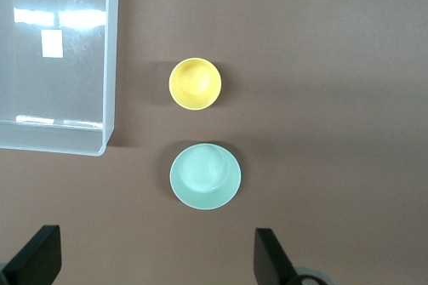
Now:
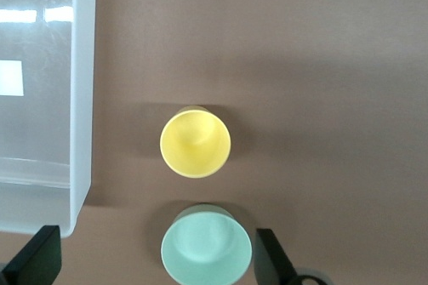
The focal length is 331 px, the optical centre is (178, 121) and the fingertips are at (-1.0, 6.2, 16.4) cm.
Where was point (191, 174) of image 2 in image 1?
[192, 114]
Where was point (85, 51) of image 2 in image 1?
[113, 18]
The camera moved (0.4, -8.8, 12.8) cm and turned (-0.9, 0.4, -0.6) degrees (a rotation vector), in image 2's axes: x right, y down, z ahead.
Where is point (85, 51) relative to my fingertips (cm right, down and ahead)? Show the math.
In image 1: (113, 18)
Lens distortion: small
Corrected for the turn = (113, 18) rotated by (0.9, -0.4, 0.6) degrees = (111, 11)
Disparity in y = 11 - 51 = -40 px
Pixels from centre = 11 - 121 = -110 px
Depth = (focal length · move down - pixels from centre · move ahead) / disparity = (331 · (-8.8) - (-110) · 12.8) / (-40) = (-2912.8 - (-1408)) / (-40) = -1504.8 / (-40) = 37.6 cm
Right of the camera = (x - centre x) · depth / focal length = (85 - 178) · 37.6 / 331 = -10.6 cm
Down from the camera = (y - centre y) · depth / focal length = (51 - 121) · 37.6 / 331 = -8.0 cm
Offset = (right, down, depth) - fingertips = (-10.6, -8.0, 37.6) - (-1.0, 6.2, 16.4) = (-9.6, -14.2, 21.2) cm
Would closing now pinch that exact spot? no
